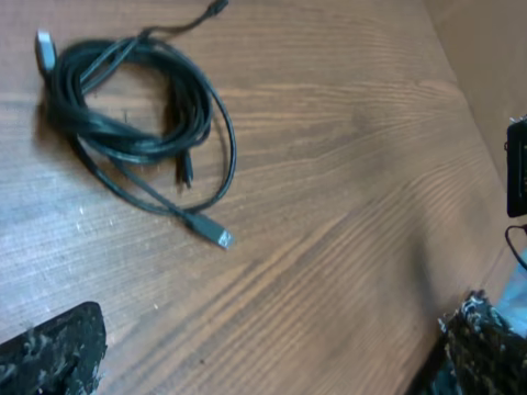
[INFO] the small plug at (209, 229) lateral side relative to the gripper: left
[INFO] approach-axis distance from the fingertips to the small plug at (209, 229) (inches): 6.6
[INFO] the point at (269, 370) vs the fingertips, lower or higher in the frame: lower
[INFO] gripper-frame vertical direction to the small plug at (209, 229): down
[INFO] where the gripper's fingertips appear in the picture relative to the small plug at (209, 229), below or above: below
